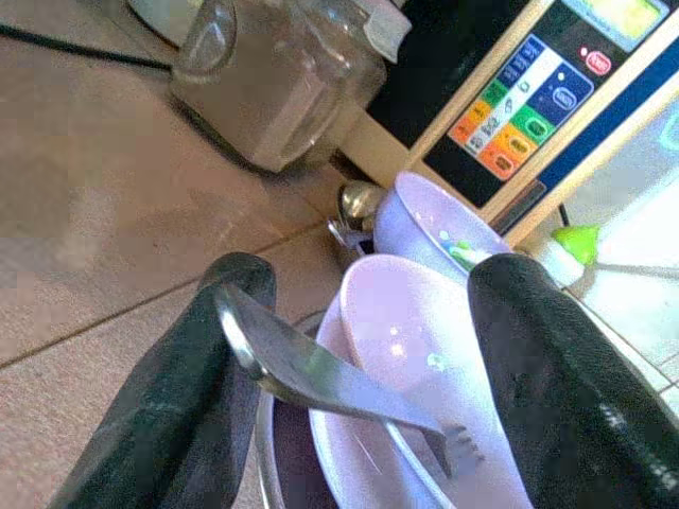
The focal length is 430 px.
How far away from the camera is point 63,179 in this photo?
0.195m

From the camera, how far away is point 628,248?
19.63 inches

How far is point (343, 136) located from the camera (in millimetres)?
351

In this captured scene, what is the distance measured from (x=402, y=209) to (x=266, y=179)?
4.37 inches

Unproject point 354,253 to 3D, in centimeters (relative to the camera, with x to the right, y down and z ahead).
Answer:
(0.9, 0.0, 26.9)

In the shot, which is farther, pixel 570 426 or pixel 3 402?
pixel 3 402

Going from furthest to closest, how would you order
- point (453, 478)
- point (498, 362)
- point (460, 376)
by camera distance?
point (460, 376) > point (453, 478) > point (498, 362)

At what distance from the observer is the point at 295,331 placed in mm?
79

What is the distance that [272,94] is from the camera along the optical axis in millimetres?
276

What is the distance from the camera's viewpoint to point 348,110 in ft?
1.047

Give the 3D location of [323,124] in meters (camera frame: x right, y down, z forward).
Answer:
(-0.013, -0.092, 0.304)

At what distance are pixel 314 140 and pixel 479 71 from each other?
0.518ft

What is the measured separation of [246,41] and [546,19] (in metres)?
0.233

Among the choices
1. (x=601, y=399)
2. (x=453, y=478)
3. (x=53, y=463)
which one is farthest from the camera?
(x=453, y=478)

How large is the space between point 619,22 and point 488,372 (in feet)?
1.137

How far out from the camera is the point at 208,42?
11.01 inches

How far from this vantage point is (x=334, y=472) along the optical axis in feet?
0.394

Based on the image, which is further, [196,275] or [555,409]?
[196,275]

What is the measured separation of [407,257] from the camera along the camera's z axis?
0.833ft

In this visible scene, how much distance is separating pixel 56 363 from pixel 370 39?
244mm

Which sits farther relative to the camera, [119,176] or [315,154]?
[315,154]

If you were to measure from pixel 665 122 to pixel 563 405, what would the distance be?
532 mm

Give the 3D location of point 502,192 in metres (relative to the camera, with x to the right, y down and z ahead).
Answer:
(0.143, -0.054, 0.375)
